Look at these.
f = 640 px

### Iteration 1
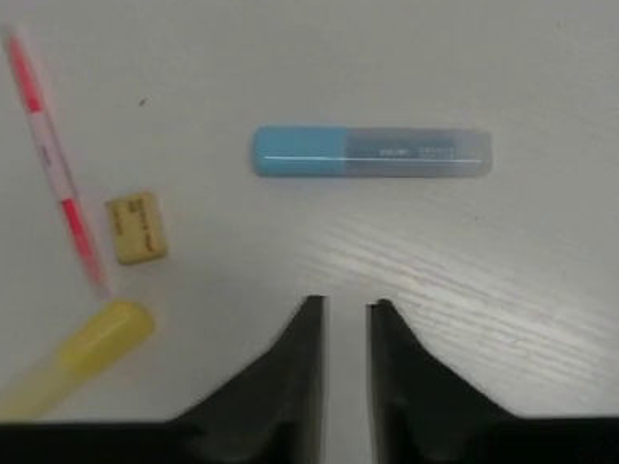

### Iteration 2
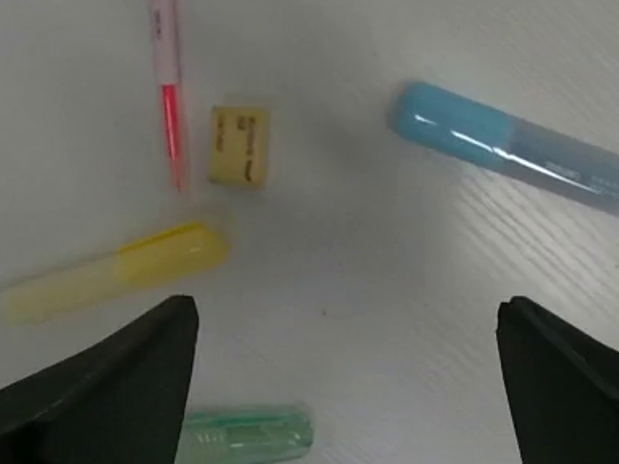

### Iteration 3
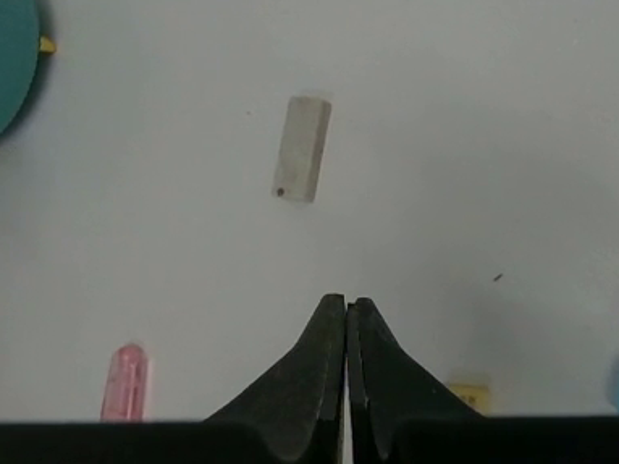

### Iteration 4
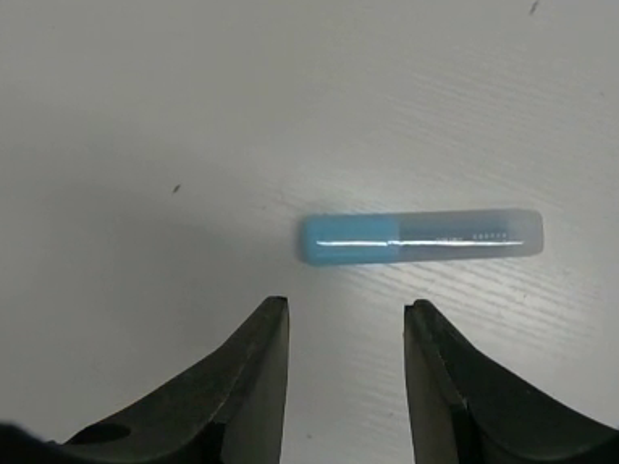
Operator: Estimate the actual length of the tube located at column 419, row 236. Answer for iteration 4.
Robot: 4.7 in
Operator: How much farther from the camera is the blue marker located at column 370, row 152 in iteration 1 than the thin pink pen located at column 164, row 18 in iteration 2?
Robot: 1.8 in
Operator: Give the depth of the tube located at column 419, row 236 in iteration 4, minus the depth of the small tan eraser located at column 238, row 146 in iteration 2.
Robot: 1.8 in
